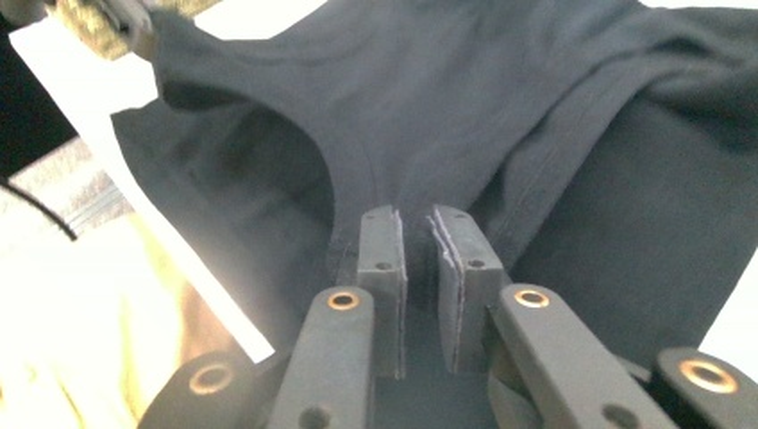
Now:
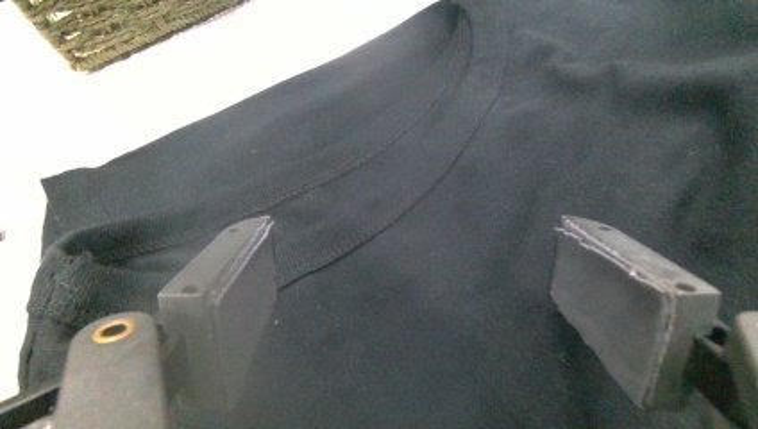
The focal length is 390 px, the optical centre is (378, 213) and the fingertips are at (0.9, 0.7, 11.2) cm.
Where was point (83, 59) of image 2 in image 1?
[107, 54]
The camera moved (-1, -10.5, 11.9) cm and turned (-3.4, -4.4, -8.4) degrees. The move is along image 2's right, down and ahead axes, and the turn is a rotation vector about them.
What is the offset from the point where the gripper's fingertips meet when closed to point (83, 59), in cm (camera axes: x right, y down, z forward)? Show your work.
Same point in image 1: (107, 54)
Lens distortion: small
Corrected for the turn = (107, 54) rotated by (3.4, 4.4, 8.4) degrees = (169, -1)
Shift in x = 169 − 83 = 86 px
Pixels from centre = 169 − 378 = -209 px
Depth = (focal length × move right − pixels from centre × move ahead) / shift = (390 × (-1) − (-209) × 11.9) / 86 = (-390 − (-2487.1)) / 86 = 2097.1 / 86 = 24.4 cm
Right of the camera ≈ -18.7 cm
Down from the camera ≈ -9.8 cm
From the fingertips = (right, down, depth) − fingertips = (-18.7, -9.8, 24.4) − (0.9, 0.7, 11.2) = (-19.6, -10.5, 13.2) cm
Between the fingers? no
